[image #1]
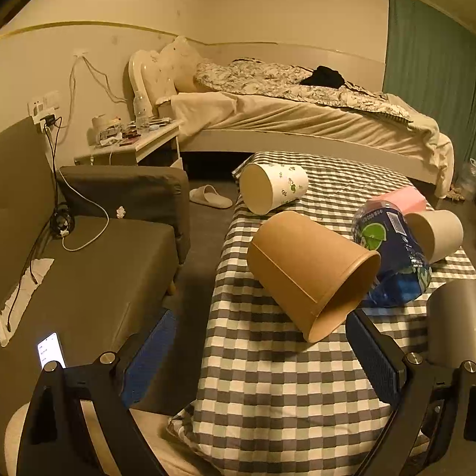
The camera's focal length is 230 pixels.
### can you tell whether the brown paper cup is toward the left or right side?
Right

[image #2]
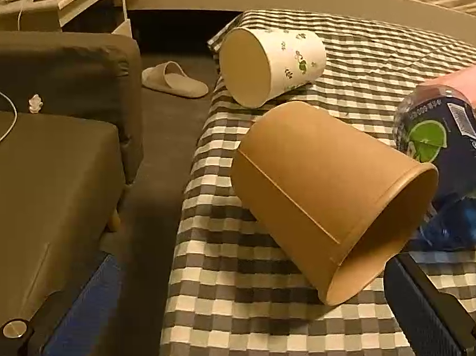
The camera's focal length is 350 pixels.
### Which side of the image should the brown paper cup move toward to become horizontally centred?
Left

